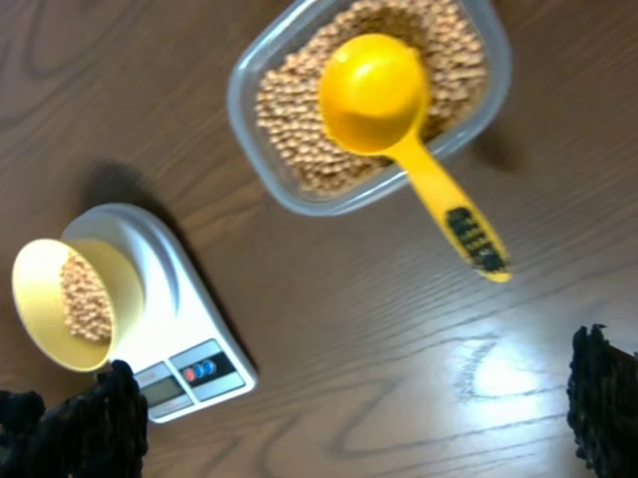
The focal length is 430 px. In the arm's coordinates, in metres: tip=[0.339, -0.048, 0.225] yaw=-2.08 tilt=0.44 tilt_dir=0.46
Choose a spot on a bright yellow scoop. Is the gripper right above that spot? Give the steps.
Bright yellow scoop: pixel (375, 85)
Going straight down, the gripper lands at: (460, 229)
Gap right in the picture: about -0.045 m
Gap up in the picture: about 0.093 m
Picture right, in the arm's axes = (cos(yaw), sin(yaw)) = (cos(-2.08), sin(-2.08)) = (-0.487, -0.873)
Picture up, in the arm's axes = (-sin(yaw), cos(yaw)) = (0.873, -0.487)
Move = gap right * picture right + gap up * picture up = -0.045 * (-0.487, -0.873) + 0.093 * (0.873, -0.487) = (0.103, -0.006) m
New position = tip + move = (0.339, -0.048) + (0.103, -0.006) = (0.442, -0.054) m
Length of the move = sqrt(0.103^2 + (-0.006)^2) = 0.103 m
Lined up (within 0.02 m)? 0.103 >= 0.02, so no
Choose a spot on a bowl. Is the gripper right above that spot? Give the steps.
Bowl: pixel (80, 353)
Going straight down, the gripper lands at: (460, 229)
Gap right in the picture: about -0.317 m
Gap up in the picture: about -0.123 m
Picture right, in the arm's axes = (cos(yaw), sin(yaw)) = (cos(-2.08), sin(-2.08)) = (-0.487, -0.873)
Picture up, in the arm's axes = (-sin(yaw), cos(yaw)) = (0.873, -0.487)
Move = gap right * picture right + gap up * picture up = -0.317 * (-0.487, -0.873) + (-0.123) * (0.873, -0.487) = (0.047, 0.337) m
New position = tip + move = (0.339, -0.048) + (0.047, 0.337) = (0.386, 0.289) m
Length of the move = sqrt(0.047^2 + 0.337^2) = 0.340 m
Lined up (within 0.02 m)? 0.340 >= 0.02, so no
